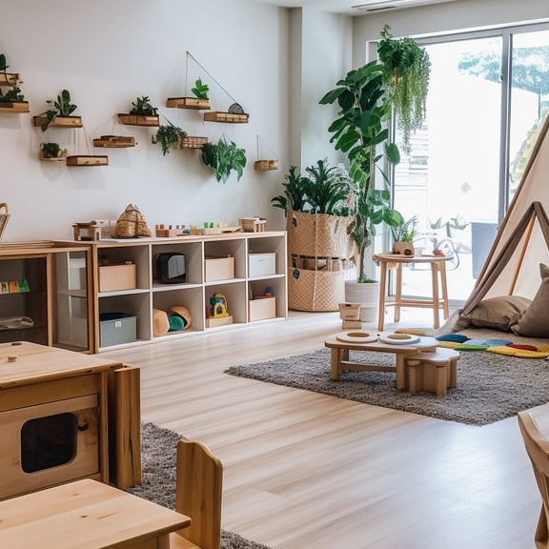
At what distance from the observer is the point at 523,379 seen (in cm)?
513

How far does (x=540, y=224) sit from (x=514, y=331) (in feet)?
2.69

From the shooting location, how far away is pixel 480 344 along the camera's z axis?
6.11 m

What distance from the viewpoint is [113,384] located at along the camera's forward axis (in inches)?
128

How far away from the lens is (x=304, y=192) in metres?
7.96

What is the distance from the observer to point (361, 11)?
8397mm

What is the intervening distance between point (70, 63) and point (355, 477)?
13.7 ft

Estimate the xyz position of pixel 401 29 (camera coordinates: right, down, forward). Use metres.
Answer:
(1.21, -2.34, 8.31)

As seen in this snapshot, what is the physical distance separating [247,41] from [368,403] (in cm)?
423

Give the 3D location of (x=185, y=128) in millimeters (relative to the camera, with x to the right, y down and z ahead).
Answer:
(-748, -1227, 7272)

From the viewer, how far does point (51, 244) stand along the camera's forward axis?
6.12 metres

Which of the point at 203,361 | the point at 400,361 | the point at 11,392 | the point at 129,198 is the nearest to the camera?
the point at 11,392

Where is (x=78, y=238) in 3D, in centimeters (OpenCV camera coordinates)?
(-142, -26, 627)

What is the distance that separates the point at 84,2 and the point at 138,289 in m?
2.17

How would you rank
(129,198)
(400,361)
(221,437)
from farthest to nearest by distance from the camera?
(129,198), (400,361), (221,437)

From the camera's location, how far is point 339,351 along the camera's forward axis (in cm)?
513

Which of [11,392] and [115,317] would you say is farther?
[115,317]

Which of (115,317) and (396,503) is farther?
(115,317)

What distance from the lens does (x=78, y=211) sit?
6486 mm

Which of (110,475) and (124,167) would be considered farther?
(124,167)

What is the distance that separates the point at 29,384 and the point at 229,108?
4.97 m

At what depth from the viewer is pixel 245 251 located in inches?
284

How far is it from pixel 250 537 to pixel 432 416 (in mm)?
1797
